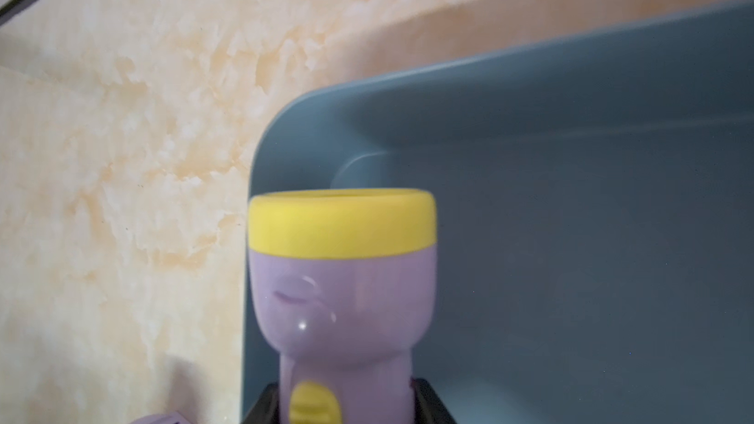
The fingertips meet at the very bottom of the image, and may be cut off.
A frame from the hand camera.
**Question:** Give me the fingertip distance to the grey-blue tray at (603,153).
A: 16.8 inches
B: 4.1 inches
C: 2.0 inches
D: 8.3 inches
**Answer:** B

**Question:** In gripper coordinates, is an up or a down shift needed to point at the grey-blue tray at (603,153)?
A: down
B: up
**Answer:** B

